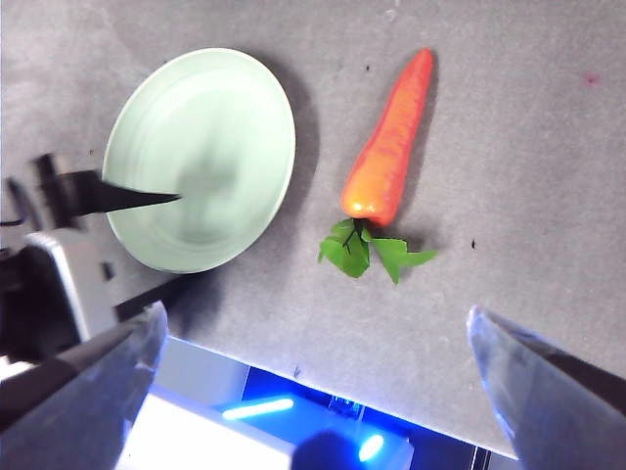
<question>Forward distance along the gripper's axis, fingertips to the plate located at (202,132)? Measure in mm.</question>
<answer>300 millimeters</answer>
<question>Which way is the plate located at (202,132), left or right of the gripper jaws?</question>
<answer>left</answer>
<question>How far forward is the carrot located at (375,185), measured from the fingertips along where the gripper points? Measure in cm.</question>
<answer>17.5 centimeters</answer>
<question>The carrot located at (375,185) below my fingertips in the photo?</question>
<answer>no</answer>
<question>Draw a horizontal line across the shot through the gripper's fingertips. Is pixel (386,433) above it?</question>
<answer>no</answer>
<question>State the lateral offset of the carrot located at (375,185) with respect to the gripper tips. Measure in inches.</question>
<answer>right 1.5 inches</answer>
